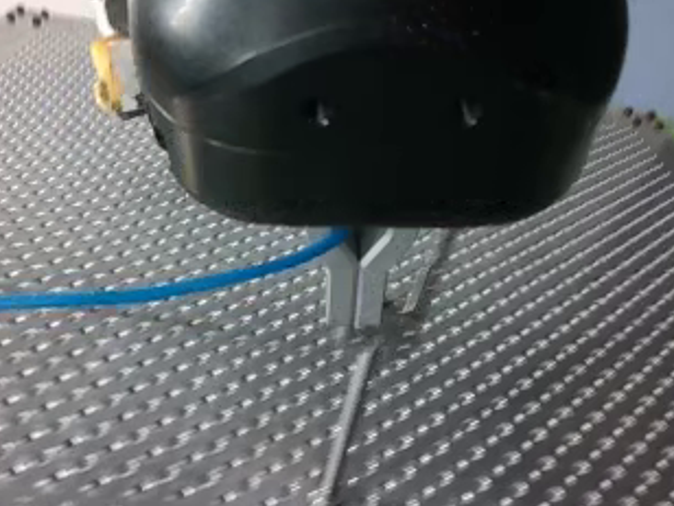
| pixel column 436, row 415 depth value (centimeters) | 38.6 |
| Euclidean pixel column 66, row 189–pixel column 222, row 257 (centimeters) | 14.2 |
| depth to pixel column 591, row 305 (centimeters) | 50.8 |
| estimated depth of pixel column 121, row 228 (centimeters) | 47.9 |
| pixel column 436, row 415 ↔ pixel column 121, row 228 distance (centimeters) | 25.9 |
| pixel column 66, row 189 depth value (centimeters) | 50.8 |
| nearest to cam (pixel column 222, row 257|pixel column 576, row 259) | pixel column 222, row 257 |
